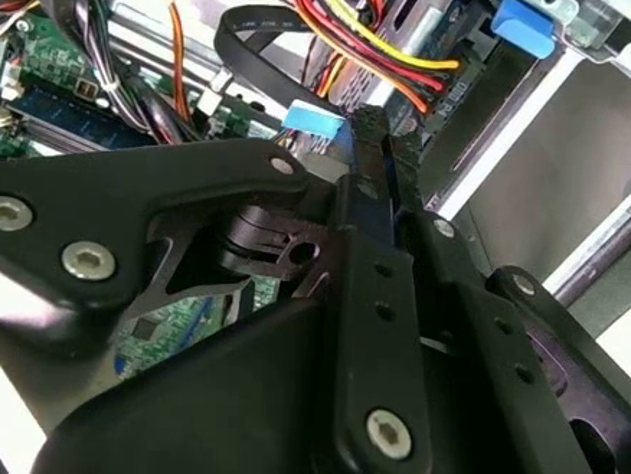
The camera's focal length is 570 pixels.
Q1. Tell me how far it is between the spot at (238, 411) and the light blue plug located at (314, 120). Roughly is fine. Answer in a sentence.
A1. The spot at (238, 411) and the light blue plug located at (314, 120) are 96 millimetres apart.

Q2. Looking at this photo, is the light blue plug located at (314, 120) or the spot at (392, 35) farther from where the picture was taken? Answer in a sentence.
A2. Depth comparison of the light blue plug located at (314, 120) and the spot at (392, 35): the farther is the spot at (392, 35).

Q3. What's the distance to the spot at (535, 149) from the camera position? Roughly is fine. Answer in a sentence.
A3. The scene depth at the spot at (535, 149) is 260 millimetres.

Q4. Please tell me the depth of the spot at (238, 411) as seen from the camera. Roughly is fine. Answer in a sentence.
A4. The camera is separated from the spot at (238, 411) by 68 millimetres.

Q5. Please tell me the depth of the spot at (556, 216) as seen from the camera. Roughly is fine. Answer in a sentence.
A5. The spot at (556, 216) sits 226 millimetres from the camera.

